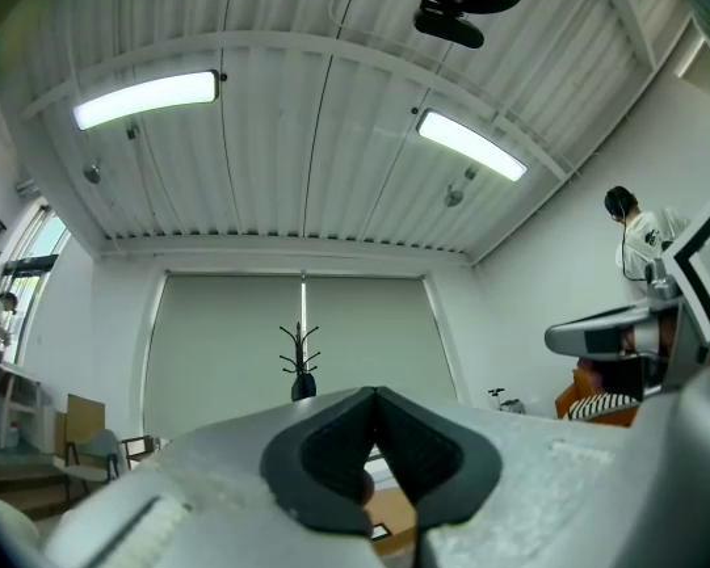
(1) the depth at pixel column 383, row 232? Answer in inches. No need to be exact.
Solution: Along the camera's viewing axis, pixel column 383, row 232 is 94in out.
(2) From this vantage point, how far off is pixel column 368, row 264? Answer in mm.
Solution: In camera coordinates, pixel column 368, row 264 has a depth of 2510mm.
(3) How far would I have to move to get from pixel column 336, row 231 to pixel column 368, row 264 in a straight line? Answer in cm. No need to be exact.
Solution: Pixel column 336, row 231 and pixel column 368, row 264 are 58cm apart.
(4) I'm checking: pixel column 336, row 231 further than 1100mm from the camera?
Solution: Yes
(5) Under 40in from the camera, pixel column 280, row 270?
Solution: No
